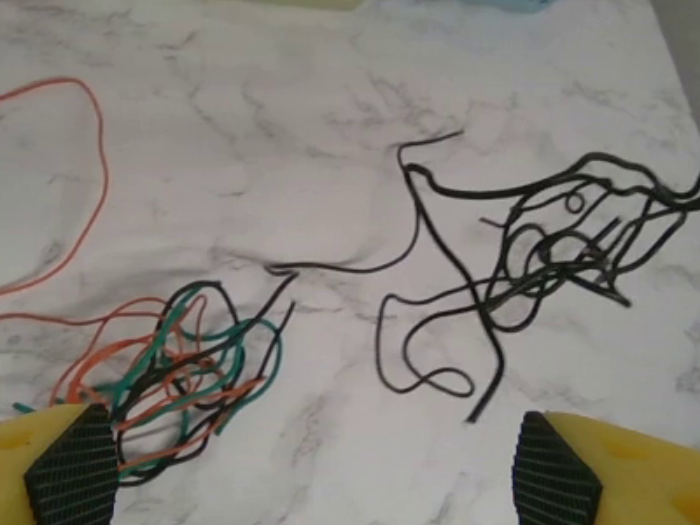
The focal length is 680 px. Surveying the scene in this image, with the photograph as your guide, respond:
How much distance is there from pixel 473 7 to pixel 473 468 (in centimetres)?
35.2

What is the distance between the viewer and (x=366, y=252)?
1.390ft

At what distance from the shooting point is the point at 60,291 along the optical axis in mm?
315

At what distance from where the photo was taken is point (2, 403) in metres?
0.290

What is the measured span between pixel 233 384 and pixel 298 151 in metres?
0.148

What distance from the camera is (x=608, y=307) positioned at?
545mm

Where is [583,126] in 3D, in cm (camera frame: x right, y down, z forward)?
(19.9, -11.6, 59.0)

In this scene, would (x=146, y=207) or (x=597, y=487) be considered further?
(x=146, y=207)

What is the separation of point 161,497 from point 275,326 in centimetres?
10.5

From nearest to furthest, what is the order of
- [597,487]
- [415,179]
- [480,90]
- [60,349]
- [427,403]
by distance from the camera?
[597,487] < [60,349] < [427,403] < [415,179] < [480,90]

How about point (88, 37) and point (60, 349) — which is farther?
point (88, 37)

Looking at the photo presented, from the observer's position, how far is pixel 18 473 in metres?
0.071

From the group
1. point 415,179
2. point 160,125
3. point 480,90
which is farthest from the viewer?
point 480,90

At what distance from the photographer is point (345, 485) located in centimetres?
37.6

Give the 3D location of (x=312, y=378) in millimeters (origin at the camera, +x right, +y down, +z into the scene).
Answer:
(-21, 64, 381)

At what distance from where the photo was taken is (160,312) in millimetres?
339

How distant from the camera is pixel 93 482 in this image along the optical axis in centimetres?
8.7

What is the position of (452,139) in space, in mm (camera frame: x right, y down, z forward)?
(73, -89, 493)

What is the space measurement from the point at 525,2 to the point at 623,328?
27.4 centimetres

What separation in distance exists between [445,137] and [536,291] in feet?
0.424

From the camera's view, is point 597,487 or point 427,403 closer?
point 597,487

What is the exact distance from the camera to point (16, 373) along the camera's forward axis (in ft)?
0.971

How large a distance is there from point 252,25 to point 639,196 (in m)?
0.380
